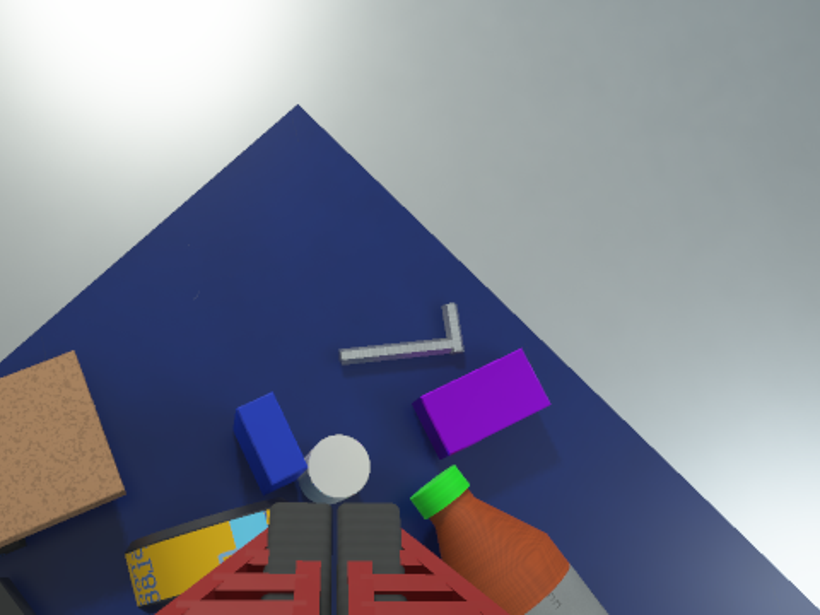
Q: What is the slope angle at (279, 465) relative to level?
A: about 0°
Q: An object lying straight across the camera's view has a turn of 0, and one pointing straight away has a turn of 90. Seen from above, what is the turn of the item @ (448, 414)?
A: about 27°
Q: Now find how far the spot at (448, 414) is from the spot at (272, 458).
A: about 0.12m
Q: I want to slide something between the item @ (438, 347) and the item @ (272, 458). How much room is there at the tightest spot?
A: about 0.05m
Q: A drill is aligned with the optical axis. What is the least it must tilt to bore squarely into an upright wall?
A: about 72°
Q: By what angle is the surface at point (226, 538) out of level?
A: about 8°
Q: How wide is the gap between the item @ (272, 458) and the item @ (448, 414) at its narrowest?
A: about 0.08m
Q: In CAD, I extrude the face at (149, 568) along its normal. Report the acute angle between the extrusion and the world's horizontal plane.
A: about 42°
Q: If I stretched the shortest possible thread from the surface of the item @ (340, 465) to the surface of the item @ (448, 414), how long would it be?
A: about 0.05m
